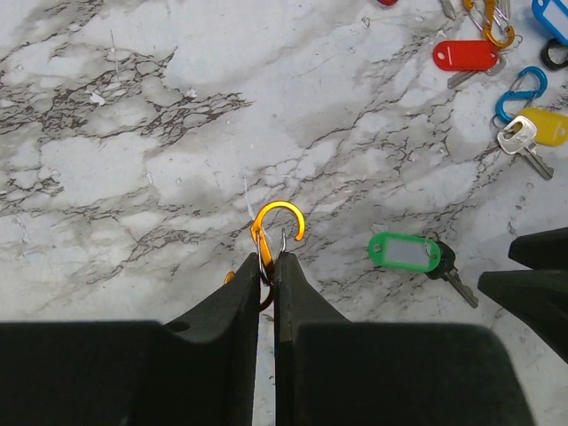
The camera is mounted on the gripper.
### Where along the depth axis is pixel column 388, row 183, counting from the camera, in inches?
Approximately 9in

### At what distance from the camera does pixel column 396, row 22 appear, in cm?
Approximately 25cm

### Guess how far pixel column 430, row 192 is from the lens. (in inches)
Approximately 9in

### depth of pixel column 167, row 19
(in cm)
Approximately 22cm

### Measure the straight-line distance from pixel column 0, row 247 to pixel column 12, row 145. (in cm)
Approximately 6cm

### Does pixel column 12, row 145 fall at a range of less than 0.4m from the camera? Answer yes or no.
Yes

